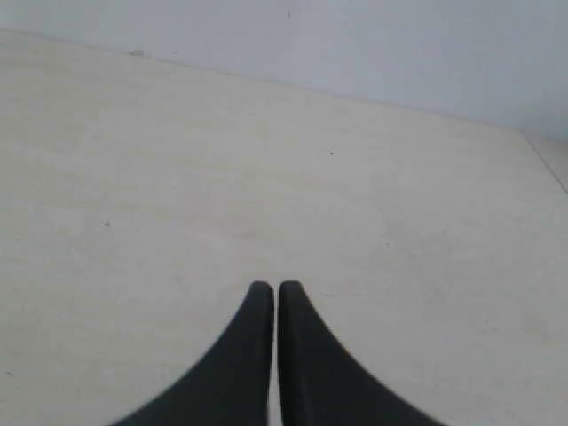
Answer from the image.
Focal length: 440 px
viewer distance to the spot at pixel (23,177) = 40.5 cm
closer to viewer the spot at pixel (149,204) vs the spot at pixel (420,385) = the spot at pixel (420,385)
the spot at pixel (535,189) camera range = 57.3 cm
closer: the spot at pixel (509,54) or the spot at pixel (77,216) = the spot at pixel (77,216)
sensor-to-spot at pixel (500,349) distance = 35.0 cm
